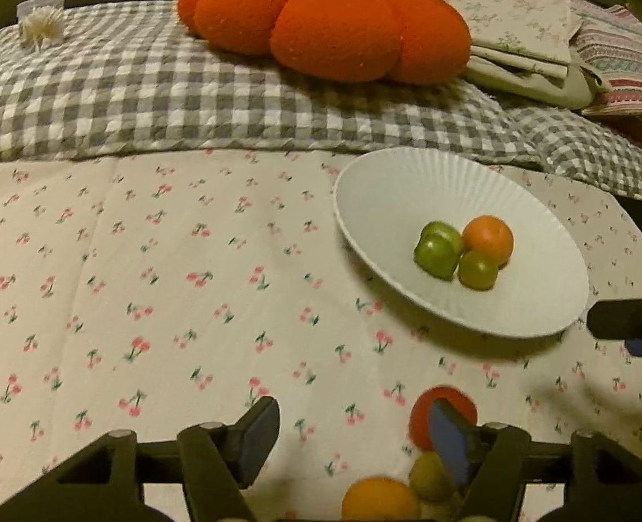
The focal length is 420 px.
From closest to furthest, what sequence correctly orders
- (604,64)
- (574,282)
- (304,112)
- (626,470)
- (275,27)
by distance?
(626,470), (574,282), (275,27), (304,112), (604,64)

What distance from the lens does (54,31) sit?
1.393 ft

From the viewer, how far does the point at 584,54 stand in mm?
579

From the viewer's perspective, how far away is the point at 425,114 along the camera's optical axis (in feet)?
1.445

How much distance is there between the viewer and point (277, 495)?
180 mm

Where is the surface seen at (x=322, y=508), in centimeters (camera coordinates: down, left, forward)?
(12.0, 0.1, 17.8)

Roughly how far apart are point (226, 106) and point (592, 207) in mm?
439

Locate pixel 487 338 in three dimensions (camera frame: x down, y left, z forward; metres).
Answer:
(0.053, -0.117, 0.273)

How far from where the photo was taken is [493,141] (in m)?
0.450

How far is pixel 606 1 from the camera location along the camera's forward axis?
0.805 m

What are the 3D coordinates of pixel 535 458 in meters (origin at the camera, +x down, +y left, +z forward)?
(0.046, -0.051, 0.081)

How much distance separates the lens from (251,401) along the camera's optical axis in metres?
0.217

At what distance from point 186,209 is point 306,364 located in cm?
16.3

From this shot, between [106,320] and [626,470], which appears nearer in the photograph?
[626,470]

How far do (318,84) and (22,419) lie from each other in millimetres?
394

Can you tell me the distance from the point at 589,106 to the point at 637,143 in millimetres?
152

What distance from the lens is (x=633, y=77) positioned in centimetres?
53.3

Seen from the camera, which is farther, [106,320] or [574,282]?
[574,282]

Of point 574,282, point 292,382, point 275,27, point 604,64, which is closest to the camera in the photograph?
point 292,382

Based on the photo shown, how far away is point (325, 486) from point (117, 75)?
0.403m

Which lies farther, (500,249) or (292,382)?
(500,249)

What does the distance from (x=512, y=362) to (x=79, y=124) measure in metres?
0.423

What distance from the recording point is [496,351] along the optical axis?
0.876 feet
